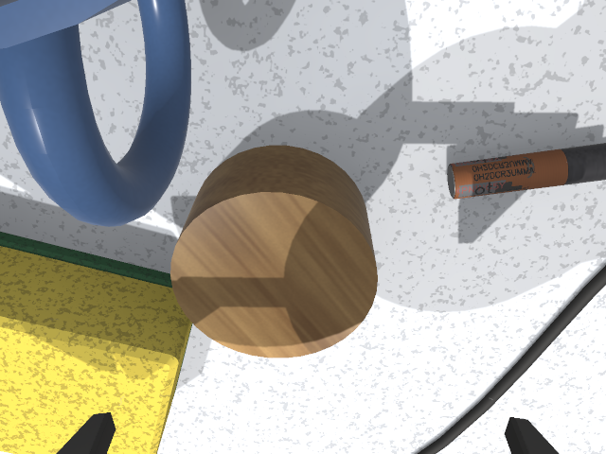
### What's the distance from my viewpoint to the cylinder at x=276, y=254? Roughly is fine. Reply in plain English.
Estimated at 13 cm.

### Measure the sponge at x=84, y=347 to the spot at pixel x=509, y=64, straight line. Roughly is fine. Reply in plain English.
Around 14 cm, point to point.

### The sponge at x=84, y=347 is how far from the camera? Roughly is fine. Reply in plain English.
About 14 cm.

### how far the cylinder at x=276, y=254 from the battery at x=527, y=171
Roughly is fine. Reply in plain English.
About 7 cm apart.

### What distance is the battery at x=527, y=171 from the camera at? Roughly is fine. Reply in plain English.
14 cm, roughly.

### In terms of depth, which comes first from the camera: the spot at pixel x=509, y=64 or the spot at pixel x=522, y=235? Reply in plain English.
The spot at pixel x=509, y=64, I think.

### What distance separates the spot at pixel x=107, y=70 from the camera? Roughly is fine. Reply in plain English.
14 cm.

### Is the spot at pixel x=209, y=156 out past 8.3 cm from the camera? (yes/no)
Yes.

